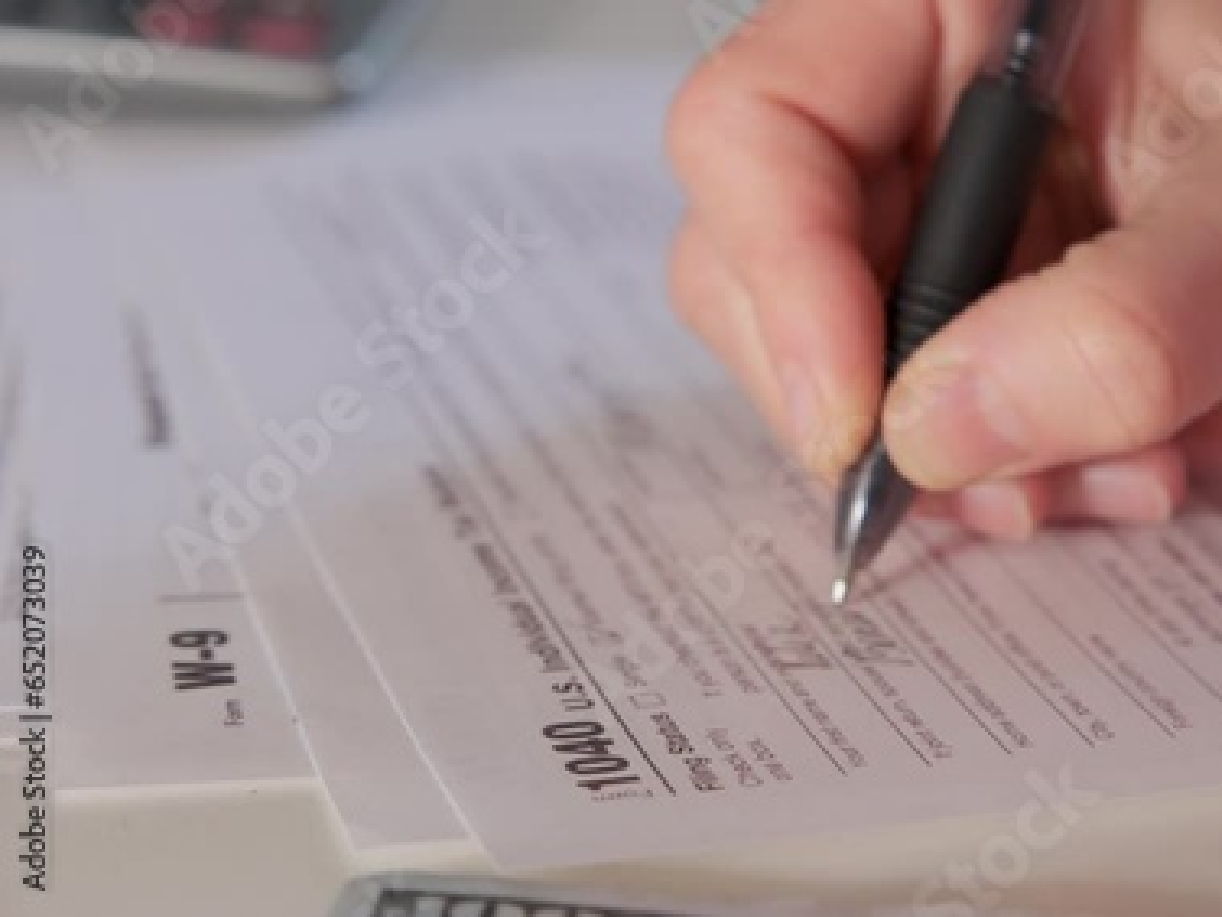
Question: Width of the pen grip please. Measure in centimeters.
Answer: 1.2 cm

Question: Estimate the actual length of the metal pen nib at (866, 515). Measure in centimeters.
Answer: 1.9 cm

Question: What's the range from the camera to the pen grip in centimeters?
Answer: 40.5 cm

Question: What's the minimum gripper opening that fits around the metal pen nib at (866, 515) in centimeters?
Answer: 0.7 cm

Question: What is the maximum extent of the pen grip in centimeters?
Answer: 3.7 cm

